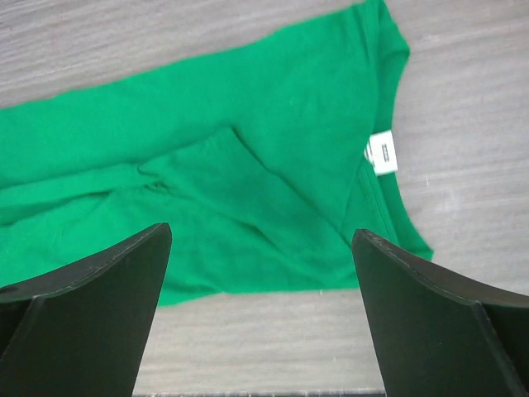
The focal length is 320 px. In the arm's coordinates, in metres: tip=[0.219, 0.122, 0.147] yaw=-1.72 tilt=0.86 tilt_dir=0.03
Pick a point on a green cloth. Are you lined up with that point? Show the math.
Green cloth: at (235, 146)
Spot straight below the gripper: (292, 215)
Error right in the picture ≈ -0.049 m
Error up in the picture ≈ 0.058 m
Picture right, in the arm's axes = (cos(yaw), sin(yaw)) = (cos(-1.72), sin(-1.72)) = (-0.149, -0.989)
Picture up, in the arm's axes = (-sin(yaw), cos(yaw)) = (0.989, -0.149)
Move = error right × picture right + error up × picture up = -0.049 × (-0.149, -0.989) + 0.058 × (0.989, -0.149) = (0.065, 0.040) m
Goal = tip + move = (0.219, 0.122) + (0.065, 0.040) = (0.284, 0.162) m
Length of the move = √(0.065² + 0.040²) = 0.076 m
Lined up (within 0.02 m)? 0.076 ≥ 0.02, so no
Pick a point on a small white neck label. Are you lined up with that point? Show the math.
Small white neck label: at (378, 152)
Spot straight below the gripper: (292, 215)
Error right in the picture ≈ 0.069 m
Error up in the picture ≈ 0.052 m
Picture right, in the arm's axes = (cos(yaw), sin(yaw)) = (cos(-1.72), sin(-1.72)) = (-0.149, -0.989)
Picture up, in the arm's axes = (-sin(yaw), cos(yaw)) = (0.989, -0.149)
Move = error right × picture right + error up × picture up = 0.069 × (-0.149, -0.989) + 0.052 × (0.989, -0.149) = (0.041, -0.076) m
Goal = tip + move = (0.219, 0.122) + (0.041, -0.076) = (0.260, 0.046) m
Length of the move = √(0.041² + (-0.076)²) = 0.086 m
Lined up (within 0.02 m)? 0.086 ≥ 0.02, so no
